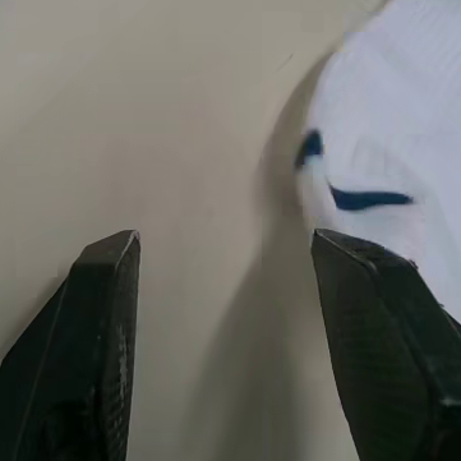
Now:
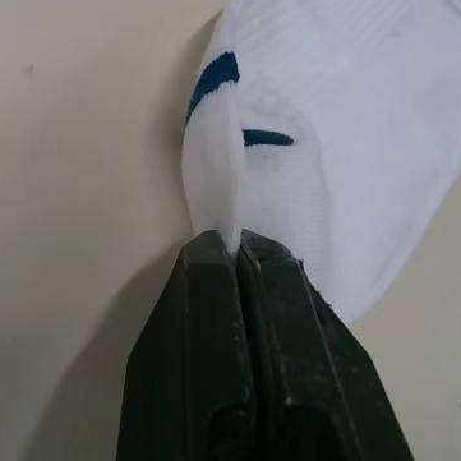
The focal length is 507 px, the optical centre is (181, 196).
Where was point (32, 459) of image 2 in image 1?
out of view
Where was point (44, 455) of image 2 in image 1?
out of view
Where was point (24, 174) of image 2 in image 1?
[209, 271]
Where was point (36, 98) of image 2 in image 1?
[199, 196]
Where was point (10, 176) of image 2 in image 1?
[198, 275]
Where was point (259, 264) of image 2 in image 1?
on the gripper
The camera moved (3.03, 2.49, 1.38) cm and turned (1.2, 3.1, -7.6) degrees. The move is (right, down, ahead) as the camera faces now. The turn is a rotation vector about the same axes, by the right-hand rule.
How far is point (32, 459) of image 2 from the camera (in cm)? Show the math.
Match in image 1: out of view, so can't triangulate
Depth: about 8.4 cm
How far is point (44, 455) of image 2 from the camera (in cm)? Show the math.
Match in image 1: out of view, so can't triangulate
Depth: about 8.5 cm
